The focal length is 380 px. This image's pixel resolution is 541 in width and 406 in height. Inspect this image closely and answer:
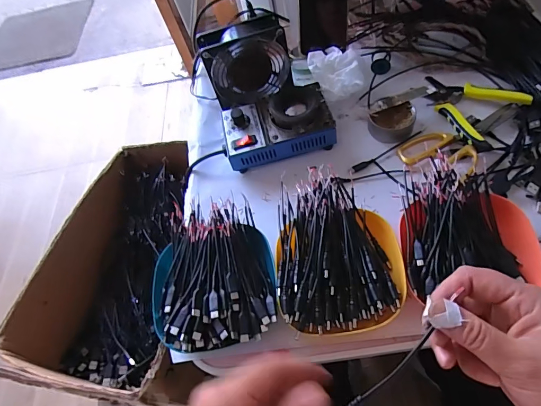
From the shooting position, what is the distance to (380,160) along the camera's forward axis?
499 millimetres

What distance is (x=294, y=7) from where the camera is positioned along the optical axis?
0.581 m

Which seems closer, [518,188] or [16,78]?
[518,188]

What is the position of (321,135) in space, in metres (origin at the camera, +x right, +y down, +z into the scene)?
(0.070, -0.091, 0.503)

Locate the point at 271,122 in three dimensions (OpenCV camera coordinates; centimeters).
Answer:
(0.2, -11.0, 51.7)

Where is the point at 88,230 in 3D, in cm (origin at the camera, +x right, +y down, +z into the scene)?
(-34.9, 5.2, 75.0)

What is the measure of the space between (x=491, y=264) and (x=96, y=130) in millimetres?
1425

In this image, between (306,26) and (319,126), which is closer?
(319,126)

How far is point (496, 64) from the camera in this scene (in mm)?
528

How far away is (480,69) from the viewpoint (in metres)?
0.535

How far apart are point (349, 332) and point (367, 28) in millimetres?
458

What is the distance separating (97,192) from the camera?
77.4cm

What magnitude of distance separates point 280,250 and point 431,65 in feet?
1.225

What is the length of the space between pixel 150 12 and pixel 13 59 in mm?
653

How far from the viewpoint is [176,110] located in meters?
1.310

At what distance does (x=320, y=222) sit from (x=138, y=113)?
121.0 cm

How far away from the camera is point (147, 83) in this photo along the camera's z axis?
1.496 metres

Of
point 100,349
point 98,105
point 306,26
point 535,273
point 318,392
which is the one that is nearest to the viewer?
point 318,392

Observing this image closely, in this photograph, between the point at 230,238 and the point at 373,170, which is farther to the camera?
the point at 373,170

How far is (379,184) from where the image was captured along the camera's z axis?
0.482 m

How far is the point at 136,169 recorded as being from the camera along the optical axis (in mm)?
818

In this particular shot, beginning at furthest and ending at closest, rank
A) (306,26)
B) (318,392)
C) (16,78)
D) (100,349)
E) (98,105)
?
(16,78), (98,105), (306,26), (100,349), (318,392)

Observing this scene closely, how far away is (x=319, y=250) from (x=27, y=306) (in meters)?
0.527
